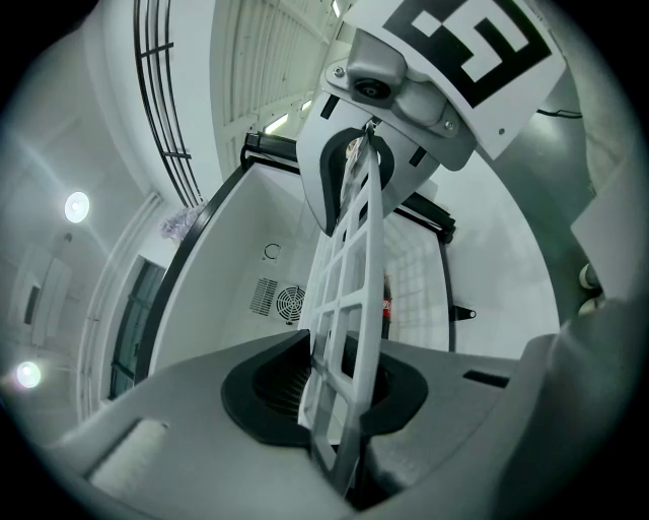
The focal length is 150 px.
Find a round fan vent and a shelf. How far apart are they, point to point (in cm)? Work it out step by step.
Round fan vent: at (286, 302), depth ≈ 35.8 cm
Shelf: at (349, 296), depth ≈ 7.7 cm
Gap across the image ≈ 13.3 cm
Depth gap = 35.8 − 7.7 = 28.1 cm
Straight-line distance = √(gap across the image² + depth gap²) = √(13.3² + 28.1²) = 31.1 cm
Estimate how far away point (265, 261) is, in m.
0.393
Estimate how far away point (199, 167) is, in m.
1.695
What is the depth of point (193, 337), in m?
0.175
